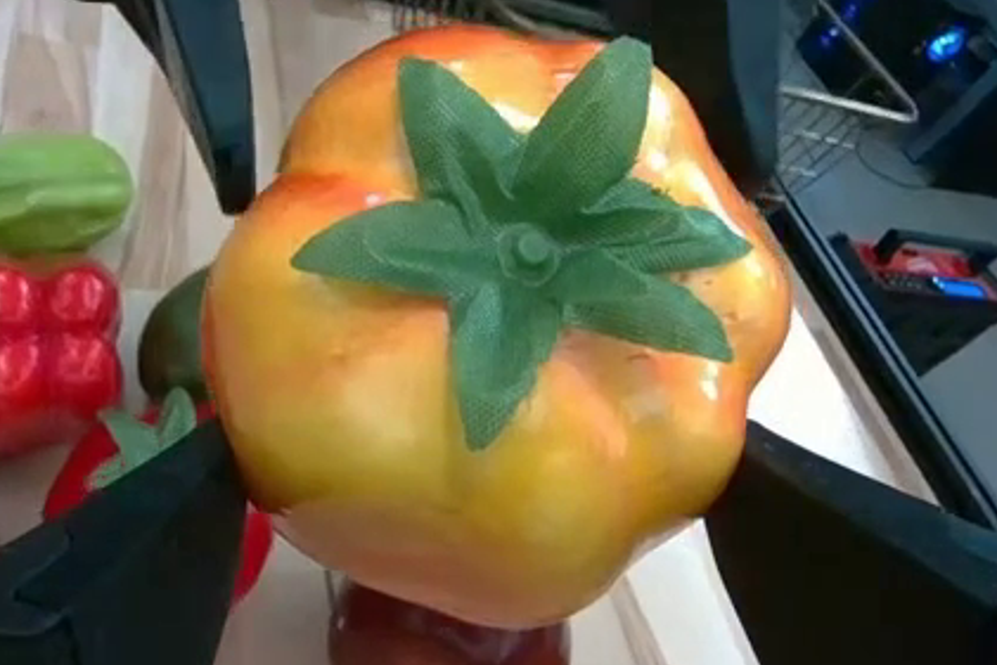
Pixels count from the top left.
> Compared with the red bell pepper at pixel column 10, row 323, is the orange-yellow toy tomato at pixel column 496, row 306 on the right or the left in the picture? Return JSON.
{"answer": "right"}
> Is the width of the orange-yellow toy tomato at pixel column 496, row 306 shorter than 1.2 in? Return JSON.
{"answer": false}
> in terms of distance from the camera, is the red bell pepper at pixel column 10, row 323 farther or closer than the orange-yellow toy tomato at pixel column 496, row 306? Return JSON.
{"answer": "farther"}
